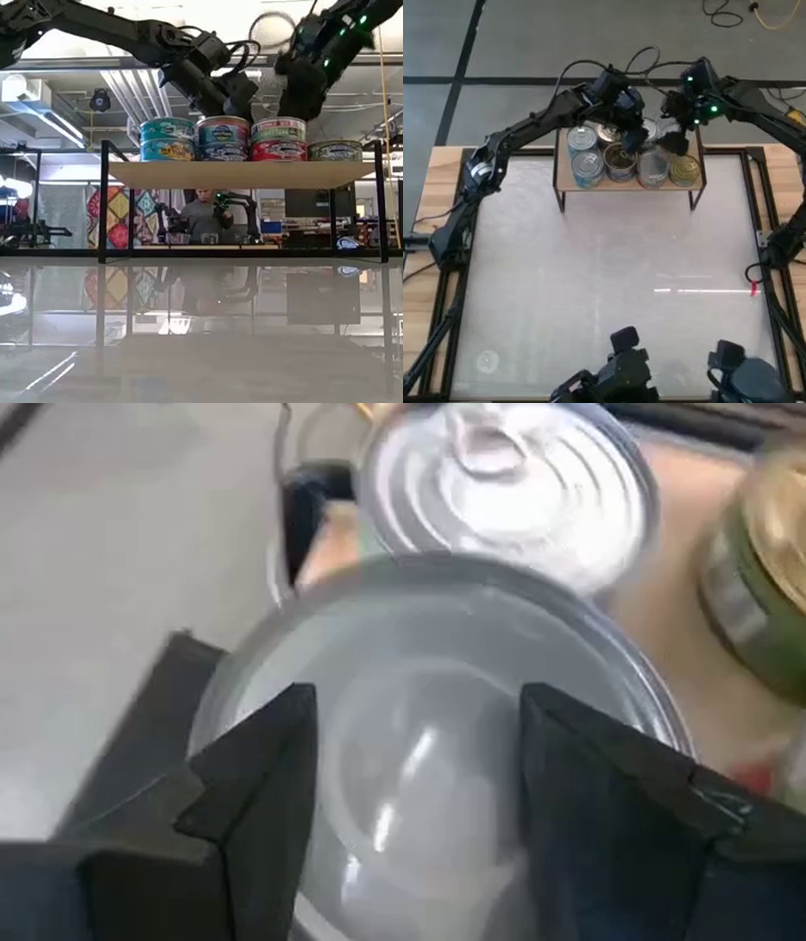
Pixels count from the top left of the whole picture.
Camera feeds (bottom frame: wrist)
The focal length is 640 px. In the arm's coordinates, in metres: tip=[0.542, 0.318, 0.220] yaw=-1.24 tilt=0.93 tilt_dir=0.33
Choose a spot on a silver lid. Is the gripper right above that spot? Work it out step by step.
Silver lid: at (446, 662)
Where the gripper would land: (421, 710)
Gap right in the image ~ 0.004 m
Gap up in the image ~ 0.007 m
Image right, in the arm's axes = (cos(yaw), sin(yaw)) = (cos(-1.24), sin(-1.24)) = (0.325, -0.946)
Image up, in the arm's axes = (-sin(yaw), cos(yaw)) = (0.946, 0.325)
Move = gap right * image right + gap up * image up = 0.004 * (0.325, -0.946) + 0.007 * (0.946, 0.325) = (0.008, -0.002) m
New position = tip + move = (0.542, 0.318) + (0.008, -0.002) = (0.550, 0.316) m
Length of the move = sqrt(0.008**2 + (-0.002)**2) = 0.008 m
Lined up (within 0.02 m)? 0.008 < 0.02, so yes
